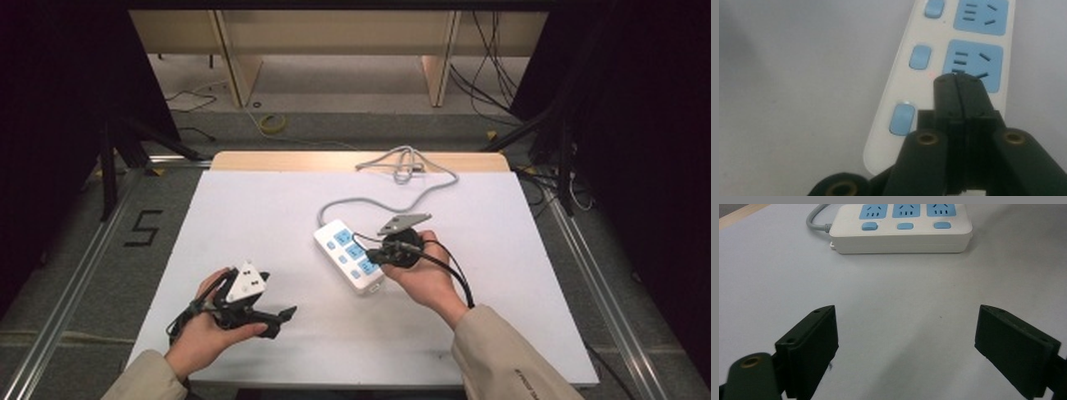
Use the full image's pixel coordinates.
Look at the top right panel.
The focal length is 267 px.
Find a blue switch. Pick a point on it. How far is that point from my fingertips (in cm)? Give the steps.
Where the fingertips would meet: pixel (952, 97), depth ≈ 11.2 cm
Blue switch: pixel (899, 117), depth ≈ 14.7 cm
Ahead = object depth - fingertip depth = 14.7 - 11.2 = 3.5 cm
Right of the fingertips ≈ -2.6 cm
Down from the fingertips ≈ 1.4 cm
Distance = √(ahead² + right² + down²) = √(3.5² + (-2.6)² + 1.4²) = 4.6 cm
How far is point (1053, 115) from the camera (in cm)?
17.4
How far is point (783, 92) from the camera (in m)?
0.193
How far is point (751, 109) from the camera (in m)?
0.187
